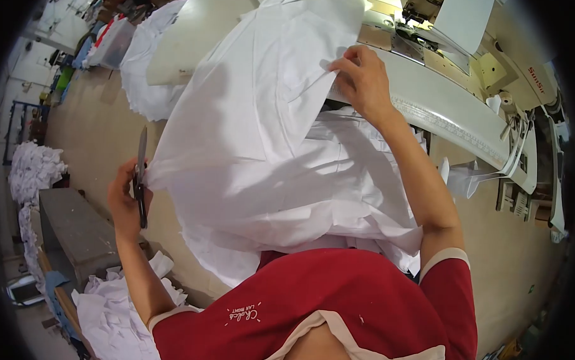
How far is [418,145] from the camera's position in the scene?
250 mm

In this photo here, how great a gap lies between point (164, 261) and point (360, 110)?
4.287 feet

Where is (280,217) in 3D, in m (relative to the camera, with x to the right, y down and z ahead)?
(-0.011, 0.057, 0.299)

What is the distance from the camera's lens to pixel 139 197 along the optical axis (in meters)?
0.200

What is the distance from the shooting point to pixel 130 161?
189mm

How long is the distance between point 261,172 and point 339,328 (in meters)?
0.324

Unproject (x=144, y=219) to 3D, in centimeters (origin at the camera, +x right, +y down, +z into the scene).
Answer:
(-19.5, 5.2, 21.0)

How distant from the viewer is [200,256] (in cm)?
53.2

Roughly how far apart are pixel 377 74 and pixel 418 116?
11.9cm

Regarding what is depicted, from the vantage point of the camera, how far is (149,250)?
1104mm

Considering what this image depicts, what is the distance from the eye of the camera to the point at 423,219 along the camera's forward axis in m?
0.258

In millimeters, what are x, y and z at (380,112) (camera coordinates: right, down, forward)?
(137, -98, 251)

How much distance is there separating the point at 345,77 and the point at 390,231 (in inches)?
9.46

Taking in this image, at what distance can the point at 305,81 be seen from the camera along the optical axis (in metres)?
0.296

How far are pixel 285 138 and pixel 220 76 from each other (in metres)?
0.143

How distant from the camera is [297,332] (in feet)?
0.525

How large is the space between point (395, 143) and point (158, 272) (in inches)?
51.10

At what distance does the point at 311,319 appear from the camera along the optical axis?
173mm
